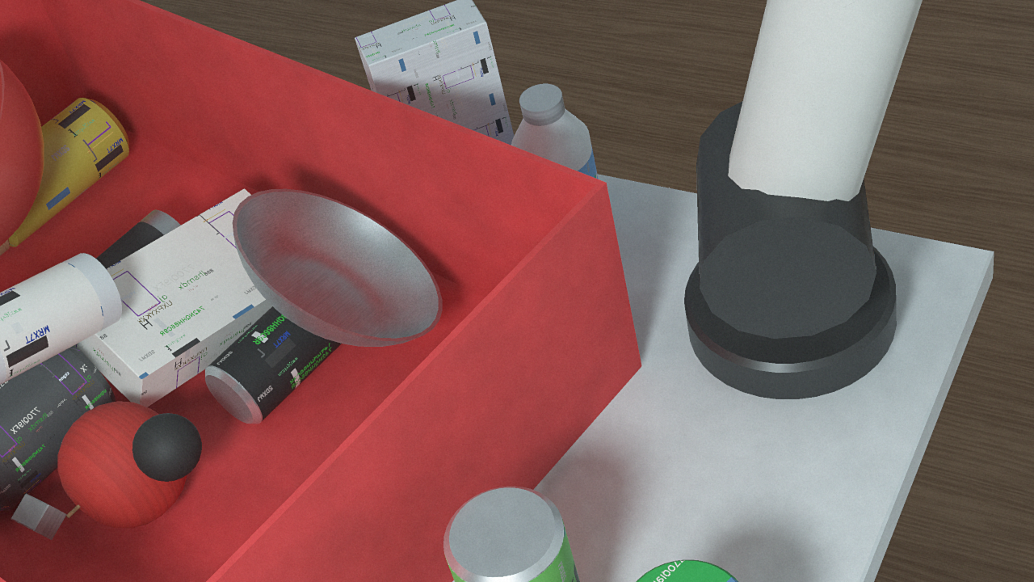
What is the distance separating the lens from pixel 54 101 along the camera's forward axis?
132.6 centimetres

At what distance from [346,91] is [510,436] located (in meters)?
0.273

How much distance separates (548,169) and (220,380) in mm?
275

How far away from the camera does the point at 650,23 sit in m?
2.794

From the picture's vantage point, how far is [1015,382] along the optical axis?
2.084m

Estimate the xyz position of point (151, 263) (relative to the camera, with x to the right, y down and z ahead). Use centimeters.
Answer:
(-25.9, -2.0, 108.9)

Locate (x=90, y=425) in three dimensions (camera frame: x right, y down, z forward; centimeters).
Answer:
(-27.4, 8.6, 98.6)

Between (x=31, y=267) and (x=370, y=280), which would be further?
(x=31, y=267)

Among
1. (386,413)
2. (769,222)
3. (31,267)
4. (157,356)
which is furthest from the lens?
(31,267)

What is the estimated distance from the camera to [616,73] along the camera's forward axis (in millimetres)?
2712

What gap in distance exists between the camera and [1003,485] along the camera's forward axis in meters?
1.974

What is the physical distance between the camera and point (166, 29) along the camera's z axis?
1.164 meters

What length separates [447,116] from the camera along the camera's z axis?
1.115m

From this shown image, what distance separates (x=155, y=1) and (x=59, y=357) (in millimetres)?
2251

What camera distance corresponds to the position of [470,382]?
2.926ft

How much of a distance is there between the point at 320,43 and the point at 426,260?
6.188ft

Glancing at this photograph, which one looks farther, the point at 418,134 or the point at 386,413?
the point at 418,134
